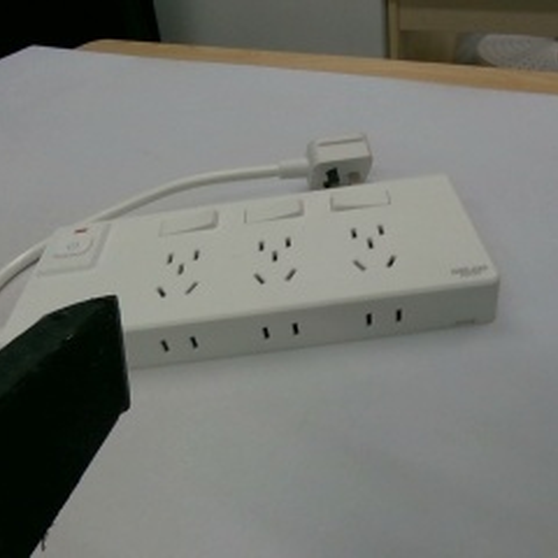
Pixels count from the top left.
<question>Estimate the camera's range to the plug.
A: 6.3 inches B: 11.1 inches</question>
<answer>B: 11.1 inches</answer>
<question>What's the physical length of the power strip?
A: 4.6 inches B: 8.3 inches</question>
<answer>B: 8.3 inches</answer>
